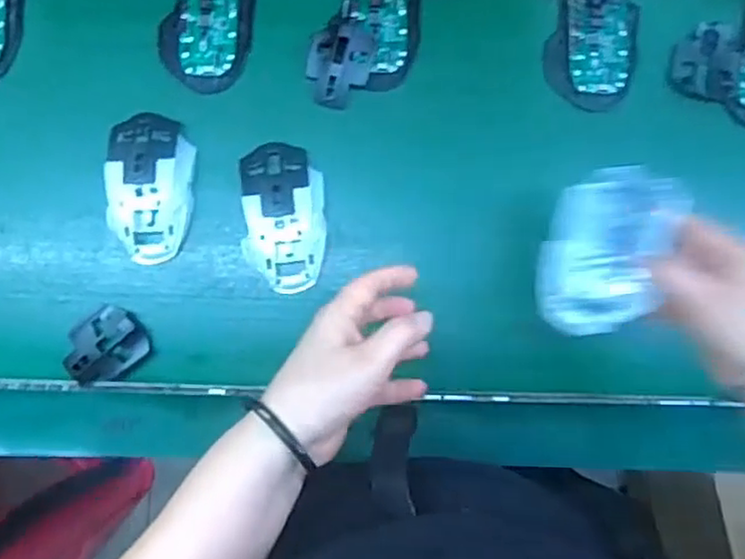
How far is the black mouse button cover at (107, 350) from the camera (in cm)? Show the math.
Edges: (68, 374), (142, 322)
Actual size: about 7.1 cm
Apparent size = sqrt((142 - 68)^2 + (374 - 322)^2) = 90 px
Focal length: about 680 px
Depth = focal length * actual size / apparent size = 680 * 7.1 / 90 = 53.6 cm
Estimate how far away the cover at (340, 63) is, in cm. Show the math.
Edges: (338, 16), (338, 109)
Actual size: about 7.5 cm
Apparent size = 109 - 16 = 93 px
Depth = focal length * actual size / apparent size = 680 * 7.5 / 93 = 54.8 cm
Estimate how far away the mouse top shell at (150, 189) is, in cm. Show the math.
Edges: (152, 112), (142, 266)
Actual size: about 12.1 cm
Apparent size = sqrt((152 - 142)^2 + (266 - 112)^2) = 154 px
Depth = focal length * actual size / apparent size = 680 * 12.1 / 154 = 53.4 cm
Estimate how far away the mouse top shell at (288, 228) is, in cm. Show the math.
Edges: (279, 142), (288, 295)
Actual size: about 12.0 cm
Apparent size = sqrt((288 - 279)^2 + (295 - 142)^2) = 153 px
Depth = focal length * actual size / apparent size = 680 * 12.0 / 153 = 53.3 cm
